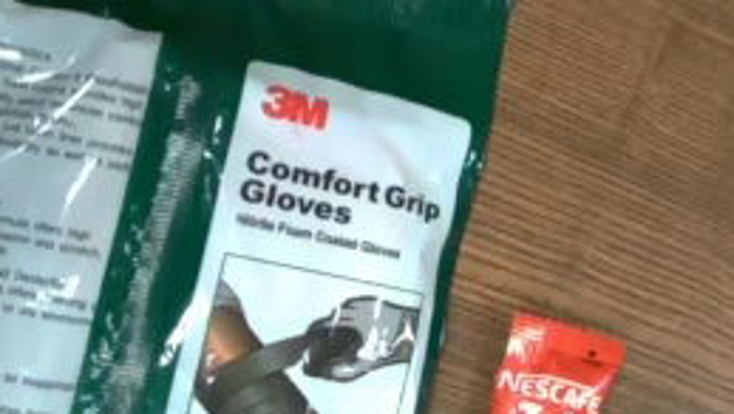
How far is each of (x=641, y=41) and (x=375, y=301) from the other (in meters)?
0.110

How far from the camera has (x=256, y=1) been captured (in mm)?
236

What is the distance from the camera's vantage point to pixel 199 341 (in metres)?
0.222

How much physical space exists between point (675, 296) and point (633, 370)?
0.082 feet

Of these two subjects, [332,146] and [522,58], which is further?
[522,58]

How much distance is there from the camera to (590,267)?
255 mm

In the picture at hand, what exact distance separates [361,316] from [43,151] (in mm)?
81

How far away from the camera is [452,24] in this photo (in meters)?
0.249

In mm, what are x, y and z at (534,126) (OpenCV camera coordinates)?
(47, -23, 255)

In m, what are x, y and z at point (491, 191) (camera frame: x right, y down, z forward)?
(0.035, -0.004, 0.252)

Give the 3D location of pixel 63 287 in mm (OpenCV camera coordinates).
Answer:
(-66, 18, 220)

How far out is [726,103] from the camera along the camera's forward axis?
0.867 ft

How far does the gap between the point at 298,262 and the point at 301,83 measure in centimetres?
4.4

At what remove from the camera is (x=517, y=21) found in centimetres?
25.5

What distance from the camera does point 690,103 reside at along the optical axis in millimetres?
263

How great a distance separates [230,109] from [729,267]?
0.491 ft

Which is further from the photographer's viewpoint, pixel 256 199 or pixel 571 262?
pixel 571 262

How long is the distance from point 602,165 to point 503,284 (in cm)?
4.5

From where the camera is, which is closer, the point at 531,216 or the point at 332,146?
the point at 332,146

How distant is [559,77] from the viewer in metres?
0.256

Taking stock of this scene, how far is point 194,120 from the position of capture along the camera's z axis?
226 millimetres
